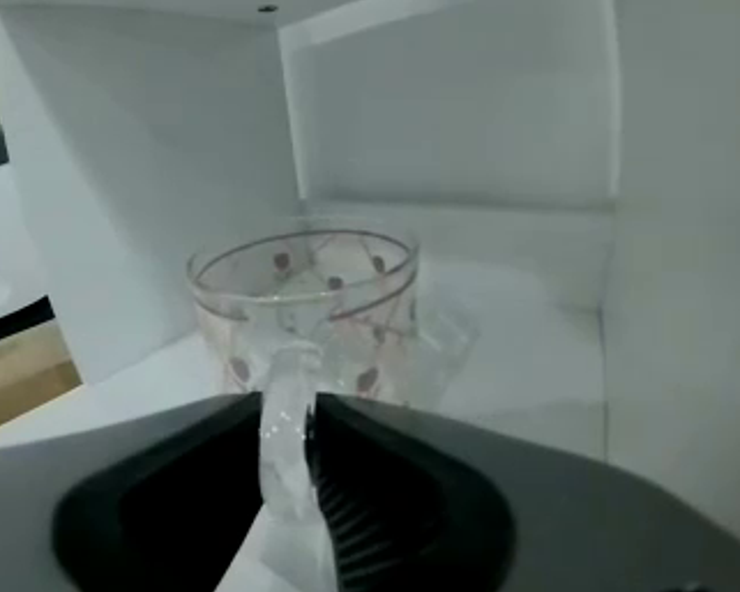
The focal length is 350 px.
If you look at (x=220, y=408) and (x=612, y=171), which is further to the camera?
(x=612, y=171)

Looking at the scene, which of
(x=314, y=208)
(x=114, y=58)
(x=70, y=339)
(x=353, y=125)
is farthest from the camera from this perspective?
(x=314, y=208)

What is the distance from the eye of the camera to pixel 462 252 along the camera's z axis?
264 millimetres

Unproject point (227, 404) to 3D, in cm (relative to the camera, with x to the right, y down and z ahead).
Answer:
(-4.1, 3.3, 9.7)

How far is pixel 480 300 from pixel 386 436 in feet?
0.564

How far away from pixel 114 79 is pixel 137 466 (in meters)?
0.205

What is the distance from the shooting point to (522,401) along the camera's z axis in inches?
6.72

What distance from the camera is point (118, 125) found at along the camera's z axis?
0.152 metres

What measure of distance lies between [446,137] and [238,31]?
0.183 meters

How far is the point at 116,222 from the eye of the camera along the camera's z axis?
0.168 metres

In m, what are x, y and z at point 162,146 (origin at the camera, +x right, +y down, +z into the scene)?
(-0.131, -0.093, 0.181)

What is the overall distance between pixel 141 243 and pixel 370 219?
0.614ft

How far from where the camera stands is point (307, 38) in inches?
9.65

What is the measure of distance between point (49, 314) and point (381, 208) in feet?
2.366

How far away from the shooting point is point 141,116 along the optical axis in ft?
0.533

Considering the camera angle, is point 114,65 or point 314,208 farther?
point 314,208

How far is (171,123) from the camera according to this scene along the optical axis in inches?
7.15

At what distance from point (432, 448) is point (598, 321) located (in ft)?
0.564

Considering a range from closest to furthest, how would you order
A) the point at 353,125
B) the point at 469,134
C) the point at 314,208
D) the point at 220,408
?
1. the point at 220,408
2. the point at 469,134
3. the point at 353,125
4. the point at 314,208

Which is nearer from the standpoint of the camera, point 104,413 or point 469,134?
point 104,413

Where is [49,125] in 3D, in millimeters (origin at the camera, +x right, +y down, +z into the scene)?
(-165, -84, 118)

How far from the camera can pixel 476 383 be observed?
0.185 m

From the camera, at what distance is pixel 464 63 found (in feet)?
0.688
